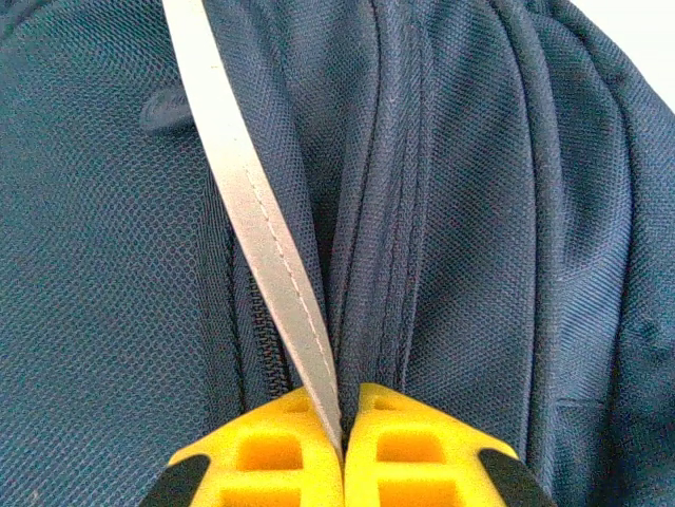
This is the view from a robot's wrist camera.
farther from camera (the point at (161, 401) vs the point at (266, 453)): the point at (161, 401)
measured distance the point at (195, 284) to the point at (161, 401): 0.030 meters
the point at (164, 276) depth from viewpoint: 0.107 meters
